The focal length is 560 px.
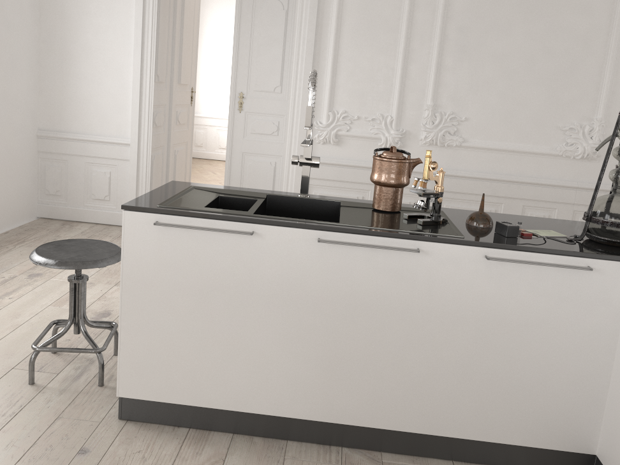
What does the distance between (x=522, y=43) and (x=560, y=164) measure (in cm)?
109

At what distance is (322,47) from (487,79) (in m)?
1.43

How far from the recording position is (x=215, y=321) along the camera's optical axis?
2201 millimetres

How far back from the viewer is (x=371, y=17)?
464 centimetres

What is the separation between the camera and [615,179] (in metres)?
2.17

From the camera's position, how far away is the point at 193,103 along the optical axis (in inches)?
239

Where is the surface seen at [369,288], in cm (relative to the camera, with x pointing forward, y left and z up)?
(213, -22, -21)

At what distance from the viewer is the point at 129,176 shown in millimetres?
5057

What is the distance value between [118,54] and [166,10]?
0.64 m

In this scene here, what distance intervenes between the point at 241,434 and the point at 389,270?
2.95 ft

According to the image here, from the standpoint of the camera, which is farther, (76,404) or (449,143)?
(449,143)

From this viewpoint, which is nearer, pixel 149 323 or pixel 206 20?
pixel 149 323

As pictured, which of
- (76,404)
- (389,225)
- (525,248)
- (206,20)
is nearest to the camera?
(525,248)

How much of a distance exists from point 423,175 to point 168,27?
385cm

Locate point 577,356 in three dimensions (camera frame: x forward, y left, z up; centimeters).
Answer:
(214, -99, -46)

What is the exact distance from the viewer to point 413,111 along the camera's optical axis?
4.81m

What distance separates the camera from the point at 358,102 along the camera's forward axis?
4.82 m

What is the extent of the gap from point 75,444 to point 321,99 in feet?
11.3

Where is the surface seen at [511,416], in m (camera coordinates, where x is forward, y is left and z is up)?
(2.21, -0.77, -0.70)

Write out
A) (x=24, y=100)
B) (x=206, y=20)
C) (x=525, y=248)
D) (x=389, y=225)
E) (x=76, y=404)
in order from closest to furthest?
(x=525, y=248) < (x=389, y=225) < (x=76, y=404) < (x=24, y=100) < (x=206, y=20)

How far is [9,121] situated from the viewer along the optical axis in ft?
15.1

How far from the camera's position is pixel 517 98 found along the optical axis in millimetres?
4724

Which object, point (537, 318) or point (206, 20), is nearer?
point (537, 318)
